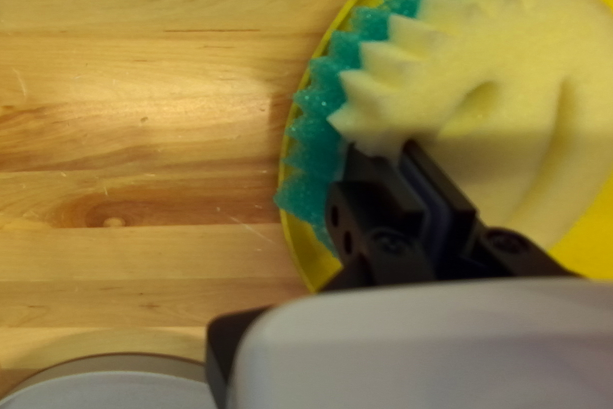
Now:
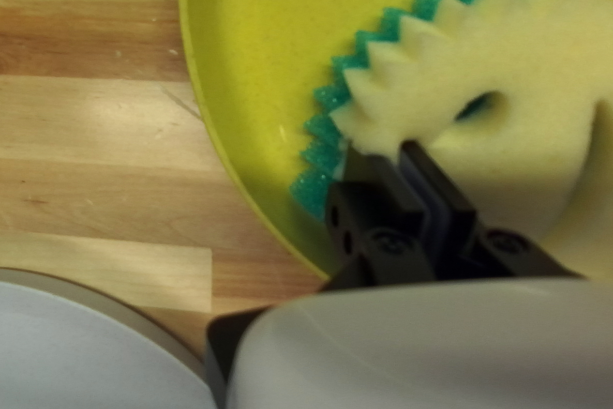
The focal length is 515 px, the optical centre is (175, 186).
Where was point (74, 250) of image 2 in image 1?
[179, 335]
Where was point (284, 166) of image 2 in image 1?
hidden
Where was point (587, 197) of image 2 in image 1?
hidden
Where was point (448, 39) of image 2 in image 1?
moved
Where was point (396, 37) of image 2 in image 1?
moved
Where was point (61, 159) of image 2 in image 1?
[172, 277]
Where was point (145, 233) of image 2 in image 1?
hidden
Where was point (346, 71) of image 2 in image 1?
moved
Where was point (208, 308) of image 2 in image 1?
hidden
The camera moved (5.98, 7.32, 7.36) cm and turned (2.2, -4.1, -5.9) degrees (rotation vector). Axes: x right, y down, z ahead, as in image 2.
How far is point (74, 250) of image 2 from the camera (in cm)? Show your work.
Match in image 1: (179, 335)
Lens distortion: small
Without the rotation = (179, 335) rotated by (-2.2, 4.1, 5.9) degrees = (200, 359)
Shift in x = 200 − 74 = 126 px
Pixels from centre = 200 − 175 = 25 px
Depth = (focal length × move right − pixels from centre × move ahead) ÷ shift = (515 × 5.98 − 25 × 7.36) ÷ 126 = (3079.7 − 184) ÷ 126 = 2895.7 ÷ 126 = 23.0 cm
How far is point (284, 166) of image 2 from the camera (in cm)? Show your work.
Match in image 1: hidden, so can't triangulate
Depth by eye ≈ 18.6 cm
